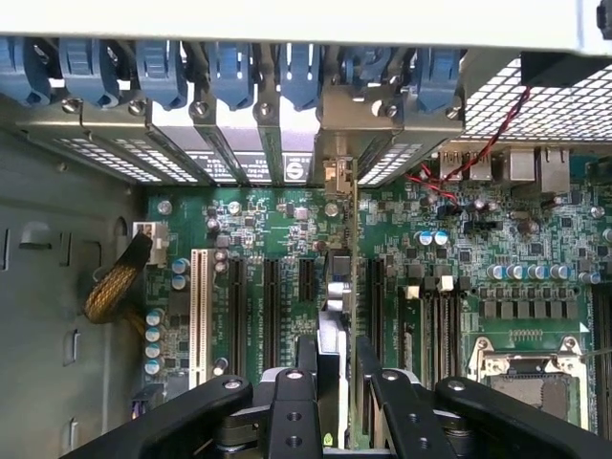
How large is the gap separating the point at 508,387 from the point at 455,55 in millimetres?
203

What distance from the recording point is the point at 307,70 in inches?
4.21

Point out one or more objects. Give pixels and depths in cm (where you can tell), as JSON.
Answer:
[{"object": "gpu", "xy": [338, 292]}, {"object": "motherboard", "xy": [249, 288], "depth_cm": 22.5}]

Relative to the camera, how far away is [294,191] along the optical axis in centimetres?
23.0

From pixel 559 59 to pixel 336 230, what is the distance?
15.1 cm

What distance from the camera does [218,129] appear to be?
0.411 feet

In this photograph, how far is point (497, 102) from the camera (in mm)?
148

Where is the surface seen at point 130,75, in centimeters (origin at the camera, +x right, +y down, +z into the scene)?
(-5.4, -4.9, 11.5)

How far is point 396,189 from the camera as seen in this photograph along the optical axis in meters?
0.232

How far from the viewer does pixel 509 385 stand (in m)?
0.225

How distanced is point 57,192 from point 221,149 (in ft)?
0.225

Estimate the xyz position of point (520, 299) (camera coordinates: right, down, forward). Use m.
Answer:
(0.133, 0.041, 0.231)

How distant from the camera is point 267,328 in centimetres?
22.3

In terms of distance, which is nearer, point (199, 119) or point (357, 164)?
point (199, 119)

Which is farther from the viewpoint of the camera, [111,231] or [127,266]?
[111,231]

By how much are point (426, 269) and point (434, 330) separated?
0.121 ft

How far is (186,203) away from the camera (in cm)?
22.7

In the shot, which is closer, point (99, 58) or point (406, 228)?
point (99, 58)
